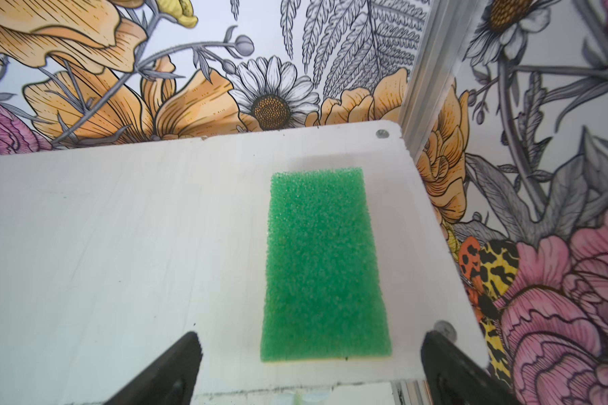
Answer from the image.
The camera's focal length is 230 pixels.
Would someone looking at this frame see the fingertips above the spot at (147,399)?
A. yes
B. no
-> A. yes
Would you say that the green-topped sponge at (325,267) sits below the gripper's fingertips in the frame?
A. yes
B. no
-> B. no
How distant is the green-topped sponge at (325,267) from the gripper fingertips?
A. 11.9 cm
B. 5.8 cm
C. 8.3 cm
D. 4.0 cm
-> D. 4.0 cm
